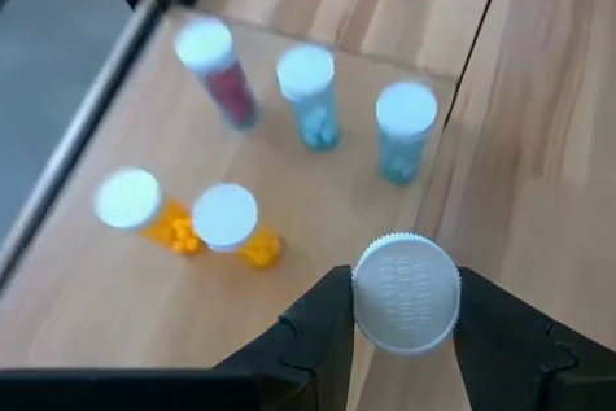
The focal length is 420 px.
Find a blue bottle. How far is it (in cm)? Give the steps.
Pixel: (407, 101)
Edge pixels: (379, 132), (428, 132)
Apparent size = 428 − 379 = 49 px
Physical size ≈ 2.2 cm
Distance from the camera = focal length × physical size / apparent size = 420 × 2.2 / 49 = 18.9 cm
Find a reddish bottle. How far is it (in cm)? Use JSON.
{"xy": [205, 53], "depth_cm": 19.5}
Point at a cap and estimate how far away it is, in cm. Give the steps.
Pixel: (407, 276)
Edge pixels: (406, 234), (406, 354)
Apparent size = 354 − 234 = 120 px
Physical size ≈ 2.7 cm
Distance from the camera = focal length × physical size / apparent size = 420 × 2.7 / 120 = 9.4 cm
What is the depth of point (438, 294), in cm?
9.5
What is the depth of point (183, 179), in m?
0.24
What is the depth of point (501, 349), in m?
0.07
